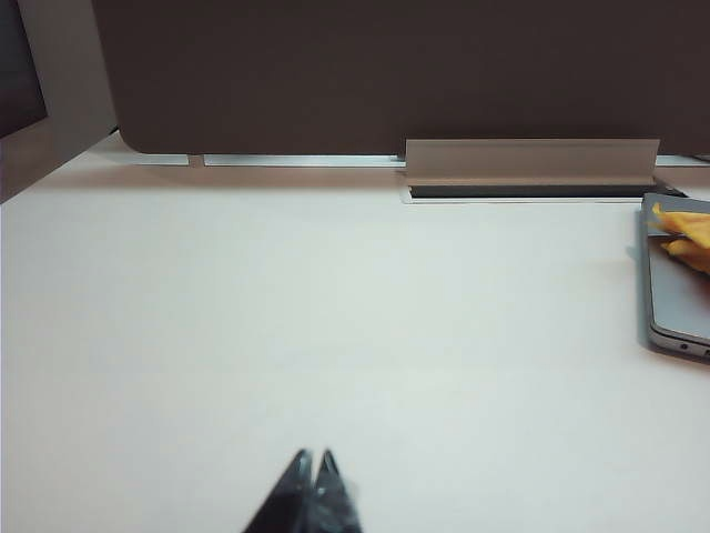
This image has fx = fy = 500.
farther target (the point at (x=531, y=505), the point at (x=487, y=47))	point at (x=487, y=47)
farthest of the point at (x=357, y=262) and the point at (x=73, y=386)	point at (x=357, y=262)
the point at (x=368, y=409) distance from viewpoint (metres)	0.33
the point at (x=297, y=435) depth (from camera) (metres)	0.31
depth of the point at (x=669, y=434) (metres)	0.31
